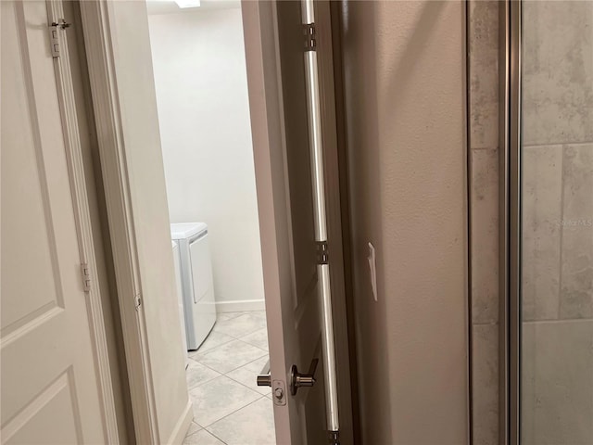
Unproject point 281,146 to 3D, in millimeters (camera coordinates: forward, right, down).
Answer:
(1046, -34, -171)

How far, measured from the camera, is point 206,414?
278cm

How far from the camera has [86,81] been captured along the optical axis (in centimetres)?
185

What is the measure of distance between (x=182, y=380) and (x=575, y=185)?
2.37 metres

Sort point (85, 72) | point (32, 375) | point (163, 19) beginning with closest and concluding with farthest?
point (32, 375) < point (85, 72) < point (163, 19)

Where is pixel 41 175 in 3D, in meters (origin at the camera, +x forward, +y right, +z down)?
(1.52, -0.83, -0.15)

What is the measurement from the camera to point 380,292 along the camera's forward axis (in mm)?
1010

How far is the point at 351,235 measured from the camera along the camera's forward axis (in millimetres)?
1580

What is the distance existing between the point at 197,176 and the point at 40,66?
2.91m

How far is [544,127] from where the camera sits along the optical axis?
2.63 feet

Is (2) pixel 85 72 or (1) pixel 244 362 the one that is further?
(1) pixel 244 362

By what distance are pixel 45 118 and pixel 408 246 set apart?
1.28m

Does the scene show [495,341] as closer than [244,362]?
Yes

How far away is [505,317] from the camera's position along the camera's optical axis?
2.96 ft

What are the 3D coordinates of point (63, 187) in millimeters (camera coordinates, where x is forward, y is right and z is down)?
(1637, -815, -122)

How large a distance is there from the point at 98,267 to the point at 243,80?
9.29 feet

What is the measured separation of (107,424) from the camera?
186 centimetres

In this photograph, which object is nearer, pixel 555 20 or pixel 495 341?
pixel 555 20

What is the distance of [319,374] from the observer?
4.93 feet

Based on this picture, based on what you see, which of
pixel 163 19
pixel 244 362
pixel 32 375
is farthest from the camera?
pixel 163 19

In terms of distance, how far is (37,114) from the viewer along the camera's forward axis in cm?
150

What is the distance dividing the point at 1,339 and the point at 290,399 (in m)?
0.87

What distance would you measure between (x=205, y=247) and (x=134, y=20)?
2149mm
